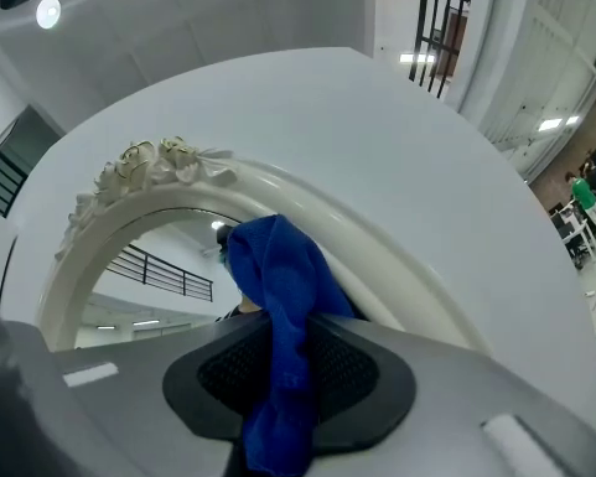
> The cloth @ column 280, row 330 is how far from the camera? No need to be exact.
Approximately 10 centimeters.
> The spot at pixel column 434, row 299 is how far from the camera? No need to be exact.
Approximately 9 centimeters.
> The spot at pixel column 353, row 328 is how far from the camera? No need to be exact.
Approximately 9 centimeters.
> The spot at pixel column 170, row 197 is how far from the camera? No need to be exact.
Approximately 17 centimeters.
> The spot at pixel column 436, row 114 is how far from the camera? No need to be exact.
Approximately 22 centimeters.
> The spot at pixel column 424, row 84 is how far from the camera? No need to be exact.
Approximately 189 centimeters.
